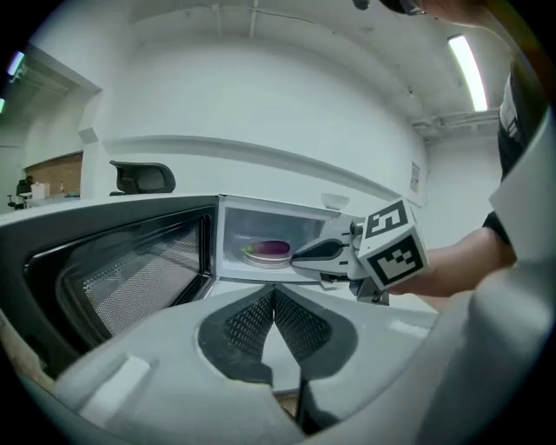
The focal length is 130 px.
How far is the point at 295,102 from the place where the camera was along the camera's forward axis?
1.135 metres

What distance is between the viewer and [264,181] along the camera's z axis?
1.387 m

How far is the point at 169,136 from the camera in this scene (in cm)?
99.4

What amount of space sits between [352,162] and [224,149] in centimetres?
149.7

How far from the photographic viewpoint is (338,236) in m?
0.215

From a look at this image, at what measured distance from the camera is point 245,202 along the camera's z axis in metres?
0.321

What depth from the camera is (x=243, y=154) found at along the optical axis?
50.38 inches

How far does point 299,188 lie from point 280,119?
2.531ft

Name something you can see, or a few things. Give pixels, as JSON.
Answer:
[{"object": "purple eggplant", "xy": [270, 249]}]

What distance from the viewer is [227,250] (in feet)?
1.511

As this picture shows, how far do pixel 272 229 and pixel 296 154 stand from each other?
39.89 inches

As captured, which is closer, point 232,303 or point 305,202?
point 232,303

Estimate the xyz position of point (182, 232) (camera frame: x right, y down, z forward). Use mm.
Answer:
(-160, 20, 198)

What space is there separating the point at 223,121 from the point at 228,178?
23.09 inches

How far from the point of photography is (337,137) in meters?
1.312

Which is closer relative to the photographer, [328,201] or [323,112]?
[328,201]

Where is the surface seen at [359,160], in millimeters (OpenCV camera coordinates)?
(1063, -776, 1435)

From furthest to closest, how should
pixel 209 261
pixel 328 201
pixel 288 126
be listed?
pixel 288 126 > pixel 328 201 > pixel 209 261
